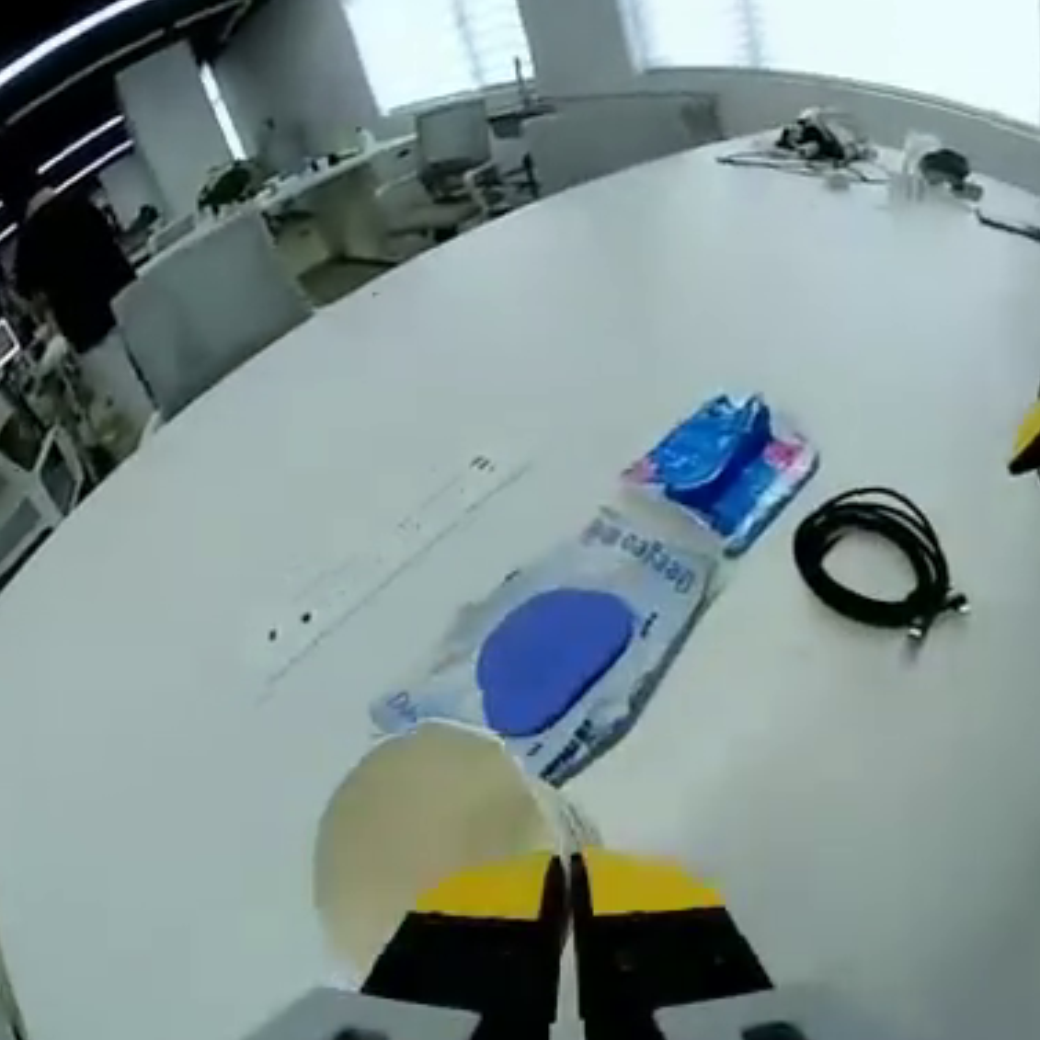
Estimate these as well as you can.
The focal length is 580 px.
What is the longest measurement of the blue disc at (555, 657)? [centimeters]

Roughly 10.7 cm at its longest.

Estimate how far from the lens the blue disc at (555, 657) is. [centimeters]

35.0 cm from the camera.

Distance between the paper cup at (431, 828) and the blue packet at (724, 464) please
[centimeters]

About 33.6 cm apart.

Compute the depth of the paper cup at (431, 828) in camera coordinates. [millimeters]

142 mm, roughly.

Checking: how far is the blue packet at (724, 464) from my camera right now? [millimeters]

About 401 mm.

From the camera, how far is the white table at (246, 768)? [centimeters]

It's about 35.5 cm away.

